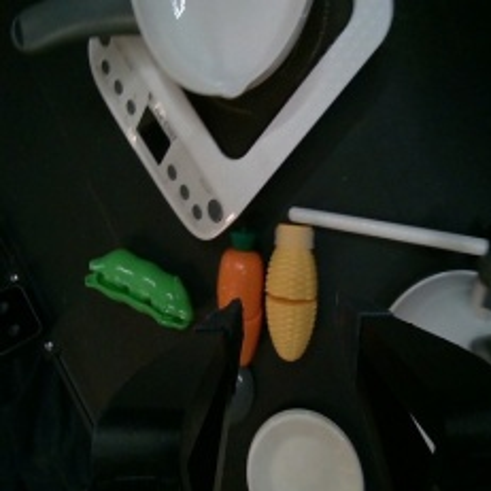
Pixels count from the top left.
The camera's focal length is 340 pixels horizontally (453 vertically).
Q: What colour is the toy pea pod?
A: The toy pea pod is green.
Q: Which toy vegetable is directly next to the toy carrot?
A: The toy corn is directly next to the toy carrot.
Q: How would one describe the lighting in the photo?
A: The lighting is dim, and much of the scene is dark.
Q: Looking at the picture, what's the actual width of the corn seen at column 292, row 294 in centimetres? Leave out the unit.
A: 3.9
